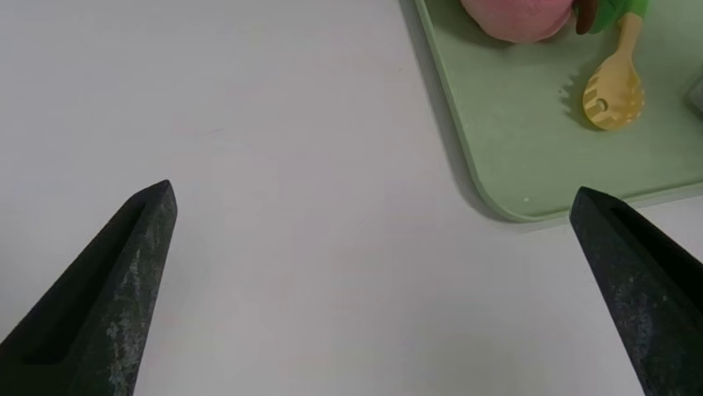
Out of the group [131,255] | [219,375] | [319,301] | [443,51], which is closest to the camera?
[131,255]

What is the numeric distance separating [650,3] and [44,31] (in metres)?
0.42

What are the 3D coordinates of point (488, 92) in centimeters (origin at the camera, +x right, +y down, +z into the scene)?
(8.9, -6.9, 35.5)

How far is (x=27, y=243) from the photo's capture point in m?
0.27

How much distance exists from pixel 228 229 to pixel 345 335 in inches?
3.39

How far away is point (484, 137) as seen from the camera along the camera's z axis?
1.125 ft

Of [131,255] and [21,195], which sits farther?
[21,195]

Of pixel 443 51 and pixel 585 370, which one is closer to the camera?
pixel 585 370

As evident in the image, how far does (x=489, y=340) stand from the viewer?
0.30m

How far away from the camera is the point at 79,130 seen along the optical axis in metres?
0.29

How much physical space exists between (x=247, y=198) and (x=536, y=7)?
7.92 inches

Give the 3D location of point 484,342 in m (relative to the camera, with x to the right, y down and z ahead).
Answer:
(0.075, 0.082, 0.303)

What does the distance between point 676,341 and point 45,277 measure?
273 millimetres

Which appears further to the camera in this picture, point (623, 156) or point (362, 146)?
point (623, 156)

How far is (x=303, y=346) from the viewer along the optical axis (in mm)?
280

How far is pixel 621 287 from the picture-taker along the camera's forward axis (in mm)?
109

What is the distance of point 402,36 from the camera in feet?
1.18

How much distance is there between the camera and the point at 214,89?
1.039 feet

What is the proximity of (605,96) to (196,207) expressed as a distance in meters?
0.27

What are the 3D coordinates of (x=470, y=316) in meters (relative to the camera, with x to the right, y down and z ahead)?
(0.068, 0.068, 0.306)

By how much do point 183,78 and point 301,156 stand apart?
3.32 inches

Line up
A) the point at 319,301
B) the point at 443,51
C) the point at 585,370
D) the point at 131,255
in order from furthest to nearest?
1. the point at 443,51
2. the point at 585,370
3. the point at 319,301
4. the point at 131,255

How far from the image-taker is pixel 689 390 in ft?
0.28
